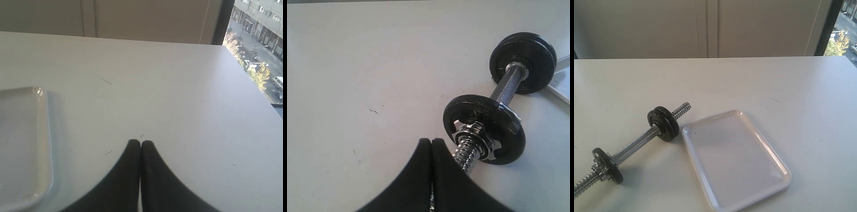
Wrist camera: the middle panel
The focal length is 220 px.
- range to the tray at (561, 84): 375 mm
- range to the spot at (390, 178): 243 mm
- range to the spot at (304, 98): 334 mm
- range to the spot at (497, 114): 210 mm
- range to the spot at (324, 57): 427 mm
